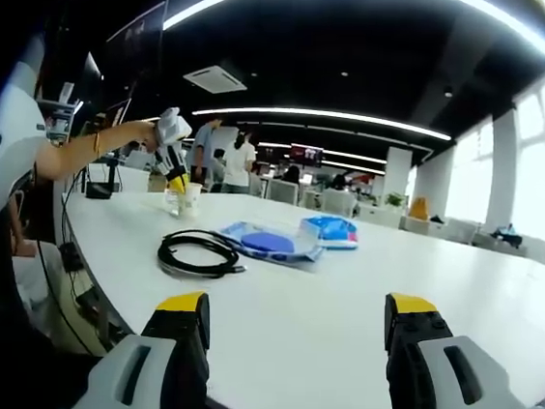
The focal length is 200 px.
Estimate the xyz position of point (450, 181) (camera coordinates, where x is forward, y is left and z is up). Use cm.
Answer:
(265.1, -323.0, 43.8)

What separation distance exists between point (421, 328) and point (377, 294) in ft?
0.802

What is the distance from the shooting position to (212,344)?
136mm

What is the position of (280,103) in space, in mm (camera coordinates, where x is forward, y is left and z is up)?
(4056, -144, 2185)

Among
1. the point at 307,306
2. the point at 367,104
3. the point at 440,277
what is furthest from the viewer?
the point at 367,104

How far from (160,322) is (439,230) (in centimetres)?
300.3

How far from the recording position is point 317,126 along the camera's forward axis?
14.751 ft

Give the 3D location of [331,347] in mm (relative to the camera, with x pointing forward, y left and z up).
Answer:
(151, -53, -135)

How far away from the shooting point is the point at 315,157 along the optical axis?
454.5 cm

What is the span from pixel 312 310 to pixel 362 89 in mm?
3696

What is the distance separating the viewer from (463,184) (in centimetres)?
219.5

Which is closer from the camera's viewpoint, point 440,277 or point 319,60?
point 440,277

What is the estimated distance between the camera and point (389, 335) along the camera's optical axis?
7.4 centimetres

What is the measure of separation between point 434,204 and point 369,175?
178.4 cm

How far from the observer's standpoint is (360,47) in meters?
1.913

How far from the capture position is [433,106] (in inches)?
96.60

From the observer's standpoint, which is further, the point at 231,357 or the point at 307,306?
the point at 307,306

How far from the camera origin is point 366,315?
0.208 meters

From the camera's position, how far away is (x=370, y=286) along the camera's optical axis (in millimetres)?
294

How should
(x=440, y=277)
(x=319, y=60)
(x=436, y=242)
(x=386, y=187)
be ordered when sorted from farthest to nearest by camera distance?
(x=386, y=187), (x=319, y=60), (x=436, y=242), (x=440, y=277)

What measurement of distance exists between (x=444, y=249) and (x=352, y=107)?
3731mm

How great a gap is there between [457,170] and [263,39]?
3.830 meters

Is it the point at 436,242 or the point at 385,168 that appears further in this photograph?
the point at 385,168
